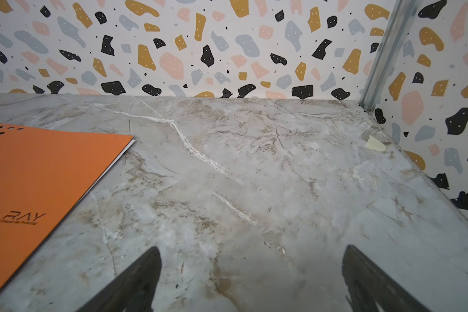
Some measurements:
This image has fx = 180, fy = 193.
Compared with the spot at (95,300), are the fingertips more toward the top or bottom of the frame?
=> The fingertips are nearer the top of the frame than the spot at (95,300).
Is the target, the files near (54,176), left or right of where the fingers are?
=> To reach the files near (54,176), the hand has to go left.
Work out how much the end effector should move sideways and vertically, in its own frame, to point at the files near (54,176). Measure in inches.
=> To line the gripper up with the files near (54,176) in its own frame, it should move 11 inches to the left and 2 inches down.
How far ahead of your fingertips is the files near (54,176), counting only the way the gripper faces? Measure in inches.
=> Along the tool axis, the files near (54,176) sits beyond the tool tip by 6 inches.
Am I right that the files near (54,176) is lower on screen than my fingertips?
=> No.
